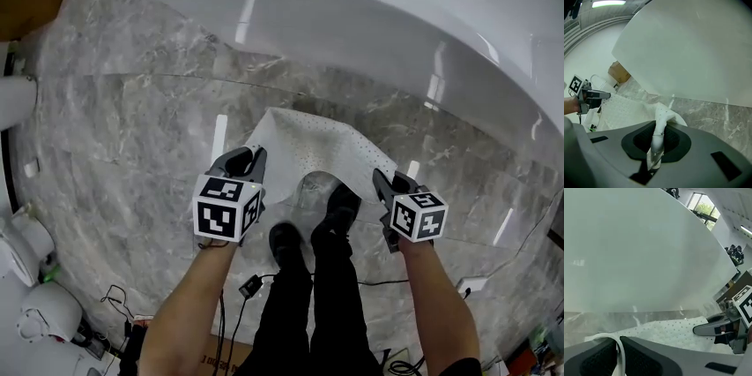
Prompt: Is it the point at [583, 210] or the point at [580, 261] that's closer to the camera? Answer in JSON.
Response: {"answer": "point at [583, 210]"}

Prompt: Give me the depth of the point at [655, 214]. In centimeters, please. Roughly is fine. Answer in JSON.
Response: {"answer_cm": 25}

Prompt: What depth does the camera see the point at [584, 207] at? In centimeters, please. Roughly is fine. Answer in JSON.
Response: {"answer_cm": 15}

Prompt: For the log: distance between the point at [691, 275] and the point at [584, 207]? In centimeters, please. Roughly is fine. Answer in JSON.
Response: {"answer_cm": 56}

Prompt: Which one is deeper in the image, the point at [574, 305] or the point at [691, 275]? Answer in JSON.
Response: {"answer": "point at [691, 275]"}

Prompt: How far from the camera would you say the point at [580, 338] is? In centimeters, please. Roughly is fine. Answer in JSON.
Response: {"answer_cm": 29}

